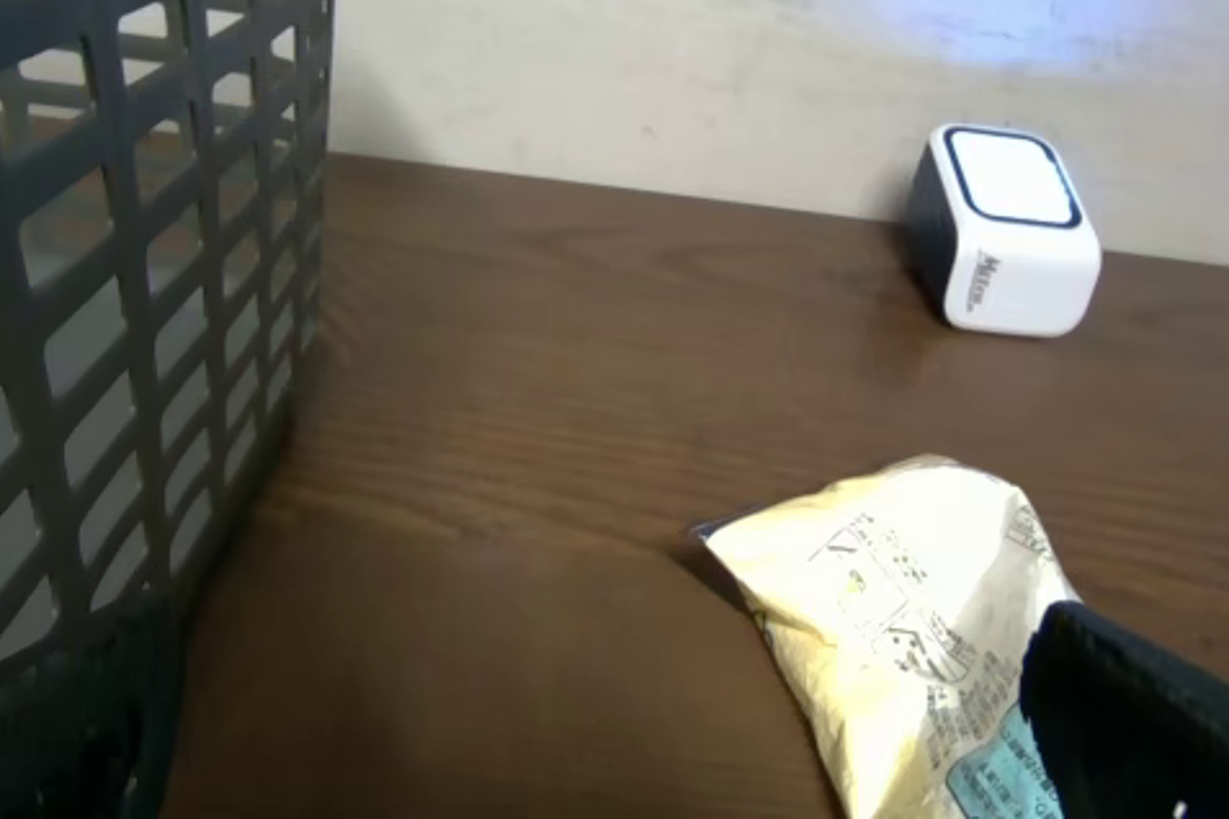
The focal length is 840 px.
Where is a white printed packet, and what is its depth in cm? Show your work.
Pixel: (900, 575)
Edge pixels: (805, 711), (1067, 585)
Span in pixels = √((1067 − 805)² + (711 − 585)²) = 291 px
Real span ≈ 9.1 cm
Depth = focal length × real span / span in pixels = 840 × 9.1 / 291 = 26.3 cm
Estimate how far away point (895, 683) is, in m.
0.248
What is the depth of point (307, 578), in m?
0.280
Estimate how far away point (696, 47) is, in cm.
53.8
